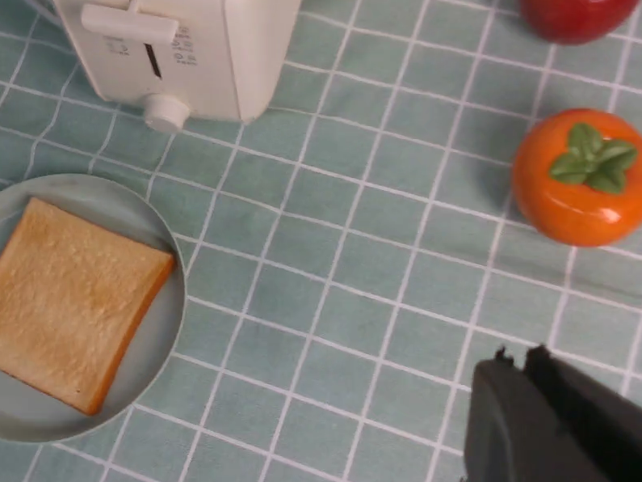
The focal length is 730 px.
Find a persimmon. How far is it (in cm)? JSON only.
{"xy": [587, 177], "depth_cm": 45.5}
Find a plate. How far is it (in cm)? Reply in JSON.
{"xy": [16, 414], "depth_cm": 50.4}
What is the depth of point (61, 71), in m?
0.611
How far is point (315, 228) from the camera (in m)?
0.529
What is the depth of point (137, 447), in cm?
48.7
